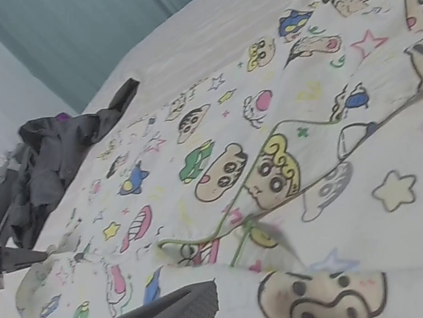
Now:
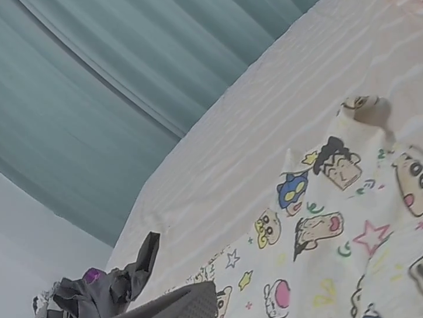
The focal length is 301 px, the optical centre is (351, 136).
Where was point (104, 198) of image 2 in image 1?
[83, 65]
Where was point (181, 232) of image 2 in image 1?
[163, 77]
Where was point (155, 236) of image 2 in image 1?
[133, 83]
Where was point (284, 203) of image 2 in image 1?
[284, 32]
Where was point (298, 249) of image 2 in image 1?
[291, 58]
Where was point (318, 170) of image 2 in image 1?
[327, 0]
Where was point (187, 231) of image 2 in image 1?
[171, 74]
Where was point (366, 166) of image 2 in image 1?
[374, 1]
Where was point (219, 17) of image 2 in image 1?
out of view
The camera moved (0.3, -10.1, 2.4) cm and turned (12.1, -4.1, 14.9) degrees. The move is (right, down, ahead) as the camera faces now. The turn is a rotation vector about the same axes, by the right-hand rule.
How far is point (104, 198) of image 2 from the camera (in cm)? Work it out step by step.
Same point in image 1: (83, 65)
Lens distortion: too large to triangulate
Estimated depth ≈ 184.6 cm
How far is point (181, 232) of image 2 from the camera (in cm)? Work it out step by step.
Same point in image 1: (163, 77)
Lens distortion: too large to triangulate
Estimated depth ≈ 55.2 cm
